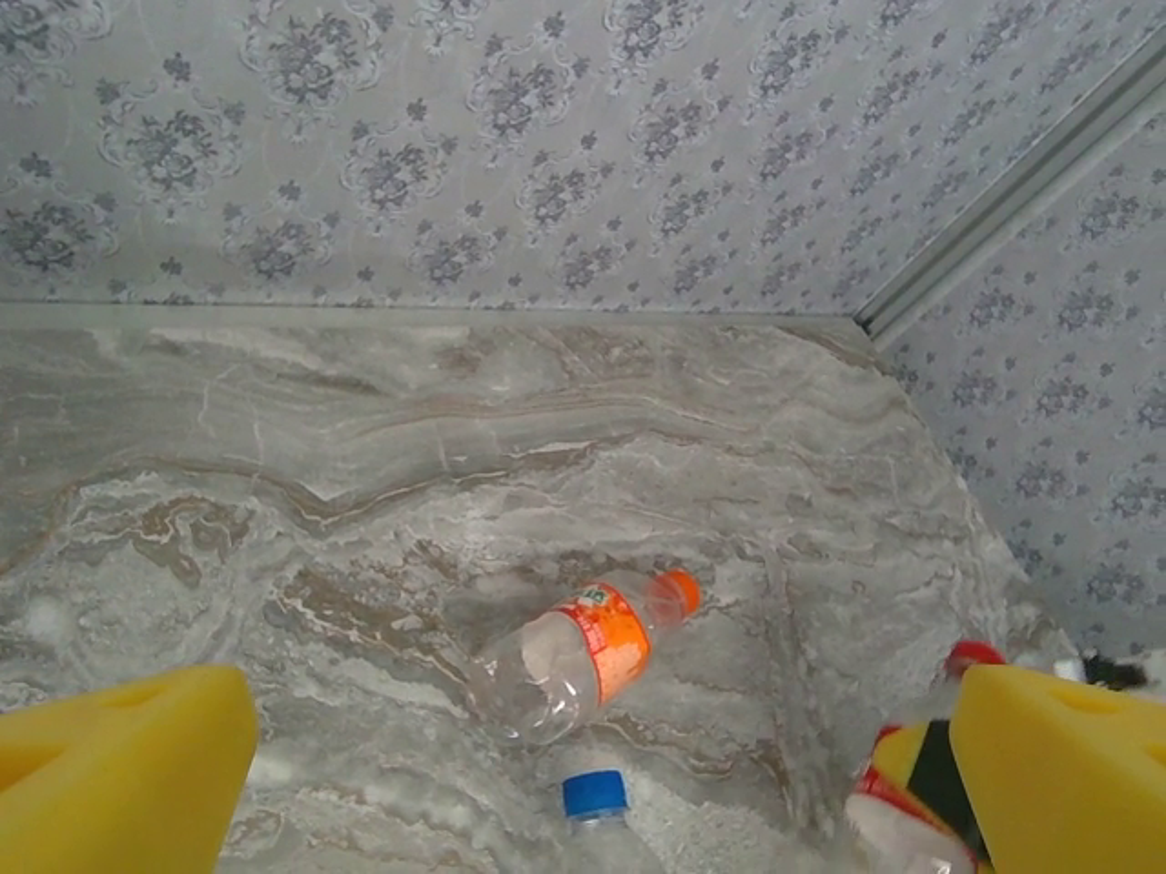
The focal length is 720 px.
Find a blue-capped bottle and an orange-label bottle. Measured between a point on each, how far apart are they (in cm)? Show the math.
Blue-capped bottle: pixel (593, 829), depth ~ 36.7 cm
Orange-label bottle: pixel (602, 610), depth ~ 37.8 cm
Difference across the image ~ 11.1 cm
Depth difference = 37.8 - 36.7 = 1.1 cm
Straight-line distance = sqrt(difference across the image**2 + depth difference**2) = sqrt(11.1**2 + 1.1**2) = 11.2 cm
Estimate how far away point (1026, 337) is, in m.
0.721
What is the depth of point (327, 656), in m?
0.355
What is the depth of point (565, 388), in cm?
53.4
